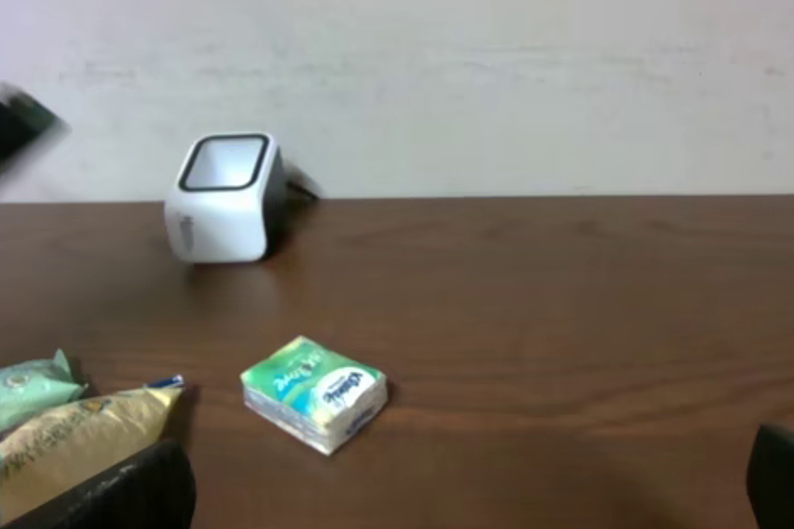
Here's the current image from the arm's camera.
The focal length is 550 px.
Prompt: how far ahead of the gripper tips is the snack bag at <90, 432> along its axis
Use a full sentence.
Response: Along the tool axis, the snack bag at <90, 432> sits beyond the tool tip by 15.1 centimetres.

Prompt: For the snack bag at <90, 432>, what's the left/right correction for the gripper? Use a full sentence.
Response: Taken left-right from the claw, the snack bag at <90, 432> is located 19.3 centimetres left.

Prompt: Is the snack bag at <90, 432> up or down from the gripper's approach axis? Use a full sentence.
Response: For pointing at the snack bag at <90, 432>, the required vertical shift in the tool frame is down.

